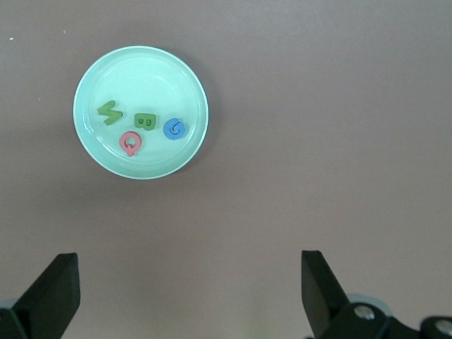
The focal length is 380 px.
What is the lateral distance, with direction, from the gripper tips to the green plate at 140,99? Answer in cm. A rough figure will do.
10 cm to the left
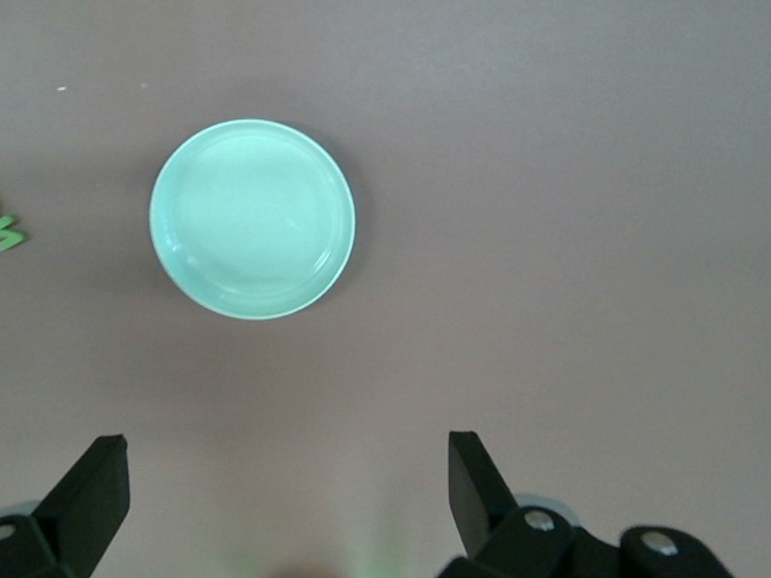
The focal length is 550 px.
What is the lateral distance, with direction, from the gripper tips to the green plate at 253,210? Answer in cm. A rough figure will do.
6 cm to the left
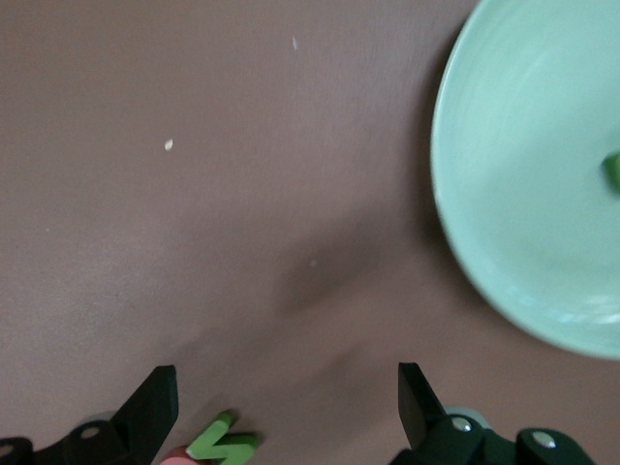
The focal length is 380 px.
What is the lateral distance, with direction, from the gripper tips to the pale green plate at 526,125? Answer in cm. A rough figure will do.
12 cm to the right
